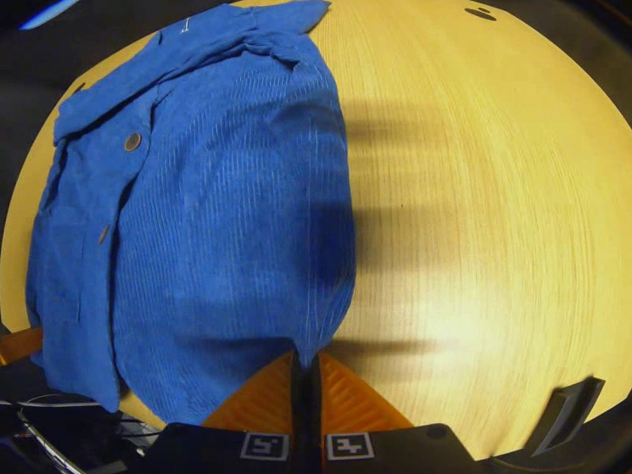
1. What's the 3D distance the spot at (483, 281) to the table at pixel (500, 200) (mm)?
64 mm
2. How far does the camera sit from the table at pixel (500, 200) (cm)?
15.3 cm
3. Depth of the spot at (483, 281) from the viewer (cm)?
14.4 cm
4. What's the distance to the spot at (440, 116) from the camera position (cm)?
17.6 cm
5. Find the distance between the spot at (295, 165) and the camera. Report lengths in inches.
6.6 in
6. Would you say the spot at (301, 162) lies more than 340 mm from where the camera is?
no
